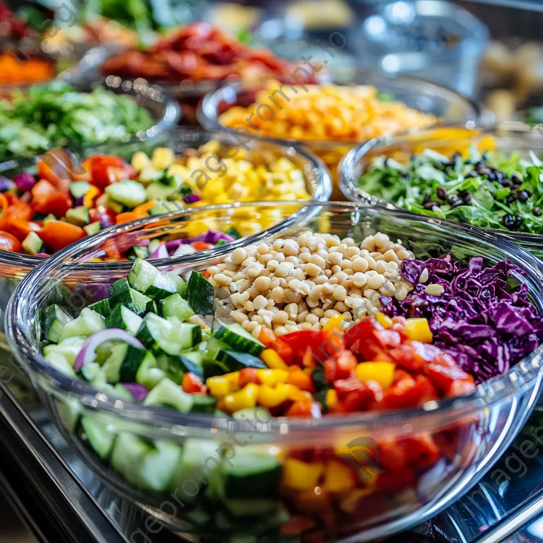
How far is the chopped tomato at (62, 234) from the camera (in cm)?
54.4
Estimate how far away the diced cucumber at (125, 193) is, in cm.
57.8
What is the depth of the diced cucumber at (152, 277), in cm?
45.8
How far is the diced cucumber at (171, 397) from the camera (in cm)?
37.6
